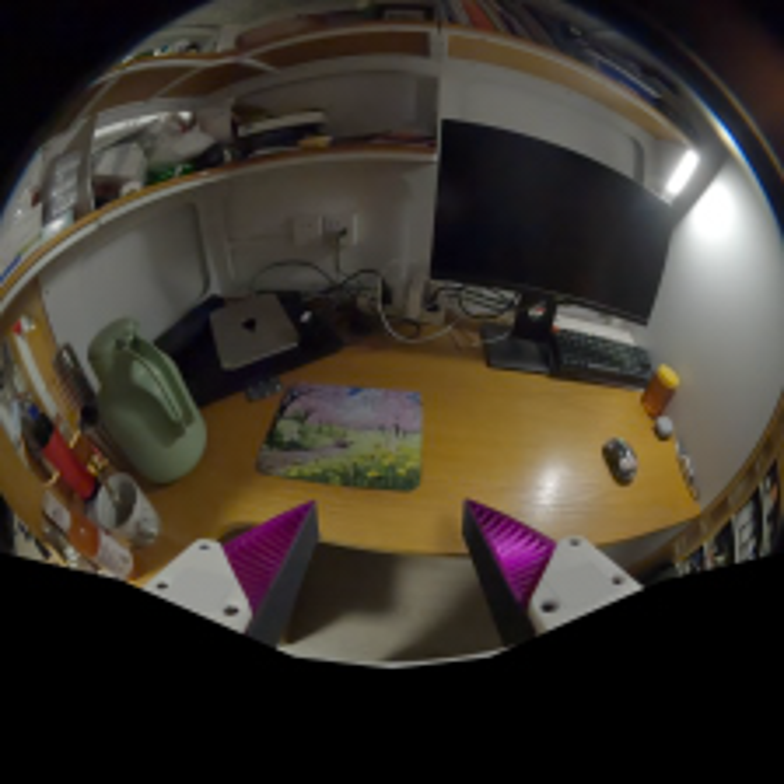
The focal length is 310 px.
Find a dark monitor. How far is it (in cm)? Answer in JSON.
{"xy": [544, 211], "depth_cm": 44.7}
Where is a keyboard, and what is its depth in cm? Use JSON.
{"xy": [579, 341], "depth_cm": 66.3}
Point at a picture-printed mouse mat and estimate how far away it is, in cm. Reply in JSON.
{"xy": [351, 435], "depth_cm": 51.4}
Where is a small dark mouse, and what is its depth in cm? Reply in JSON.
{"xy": [621, 460], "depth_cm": 44.9}
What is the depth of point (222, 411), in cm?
53.7
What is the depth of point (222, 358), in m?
0.58
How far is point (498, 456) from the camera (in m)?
0.49
